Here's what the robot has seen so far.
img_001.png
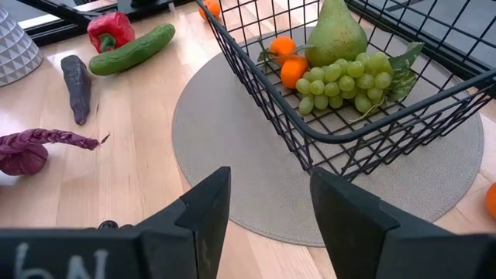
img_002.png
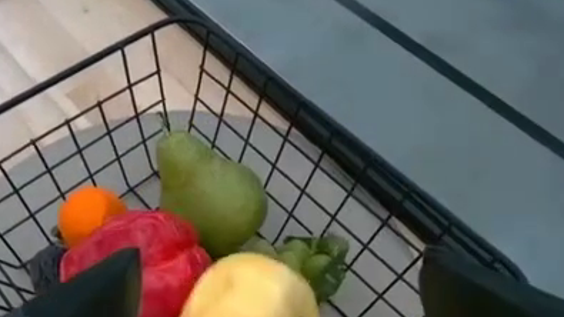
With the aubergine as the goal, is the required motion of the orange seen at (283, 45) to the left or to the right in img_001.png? left
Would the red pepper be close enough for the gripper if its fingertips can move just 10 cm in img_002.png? No
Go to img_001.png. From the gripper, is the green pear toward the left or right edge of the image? right
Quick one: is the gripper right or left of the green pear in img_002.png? right
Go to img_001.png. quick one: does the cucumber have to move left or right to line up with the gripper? right
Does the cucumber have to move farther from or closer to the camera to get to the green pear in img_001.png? closer
